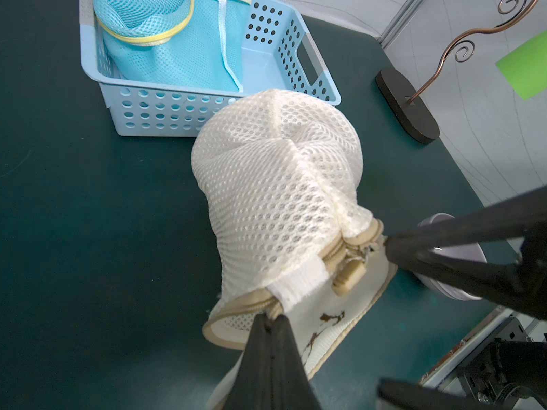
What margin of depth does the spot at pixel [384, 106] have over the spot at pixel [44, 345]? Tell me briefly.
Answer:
Just about 36.8 centimetres.
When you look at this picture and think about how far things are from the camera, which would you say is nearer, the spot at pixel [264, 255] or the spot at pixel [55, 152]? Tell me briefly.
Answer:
the spot at pixel [264, 255]
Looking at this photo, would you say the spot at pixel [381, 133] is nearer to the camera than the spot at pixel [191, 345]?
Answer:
No.
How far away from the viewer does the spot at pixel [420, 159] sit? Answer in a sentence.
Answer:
I'd estimate 51.2 centimetres.
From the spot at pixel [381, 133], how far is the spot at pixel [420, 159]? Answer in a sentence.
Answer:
They're about 11.1 centimetres apart.
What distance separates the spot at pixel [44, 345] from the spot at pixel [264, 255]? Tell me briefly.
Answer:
Around 20.1 centimetres, point to point.
